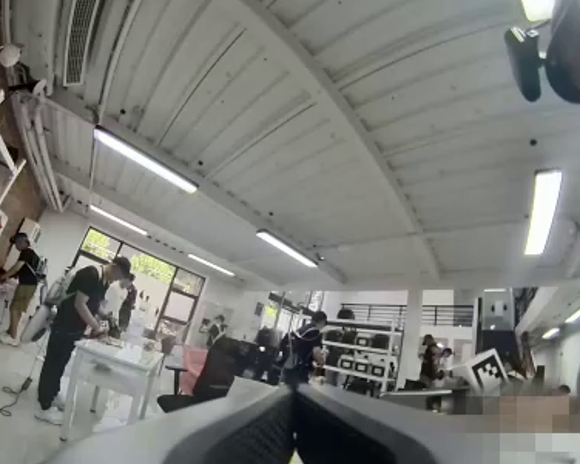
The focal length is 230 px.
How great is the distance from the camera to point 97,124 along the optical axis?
1799 millimetres

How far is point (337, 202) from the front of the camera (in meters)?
2.77

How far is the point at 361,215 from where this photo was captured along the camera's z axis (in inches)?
112.33

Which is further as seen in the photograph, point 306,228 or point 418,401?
point 306,228

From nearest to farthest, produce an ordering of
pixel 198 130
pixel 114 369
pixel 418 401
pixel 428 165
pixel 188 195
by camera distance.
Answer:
pixel 418 401, pixel 114 369, pixel 428 165, pixel 198 130, pixel 188 195

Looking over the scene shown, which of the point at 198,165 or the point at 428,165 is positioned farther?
the point at 198,165

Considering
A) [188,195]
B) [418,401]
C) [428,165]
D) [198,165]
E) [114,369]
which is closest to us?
[418,401]

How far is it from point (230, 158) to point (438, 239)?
276.7cm

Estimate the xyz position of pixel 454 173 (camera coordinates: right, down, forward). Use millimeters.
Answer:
(1491, -584, 1889)

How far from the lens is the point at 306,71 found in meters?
1.33

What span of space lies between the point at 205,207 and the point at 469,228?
3.63 m

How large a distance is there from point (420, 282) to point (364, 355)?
1.60m

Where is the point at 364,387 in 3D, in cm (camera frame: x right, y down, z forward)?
(96.5, 192.8, 241.6)

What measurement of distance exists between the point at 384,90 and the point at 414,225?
149.9cm

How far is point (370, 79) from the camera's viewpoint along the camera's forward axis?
1.46 meters

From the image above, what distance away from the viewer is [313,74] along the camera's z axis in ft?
4.45

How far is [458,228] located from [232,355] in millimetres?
2946

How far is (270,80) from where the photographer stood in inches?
65.07

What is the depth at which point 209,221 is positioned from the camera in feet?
12.93

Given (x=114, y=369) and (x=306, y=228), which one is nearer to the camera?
(x=114, y=369)

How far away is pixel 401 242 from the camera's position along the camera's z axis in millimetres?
3133

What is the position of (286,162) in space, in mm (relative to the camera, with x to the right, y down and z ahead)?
(-38, -719, 2392)

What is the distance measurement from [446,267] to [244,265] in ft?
12.85
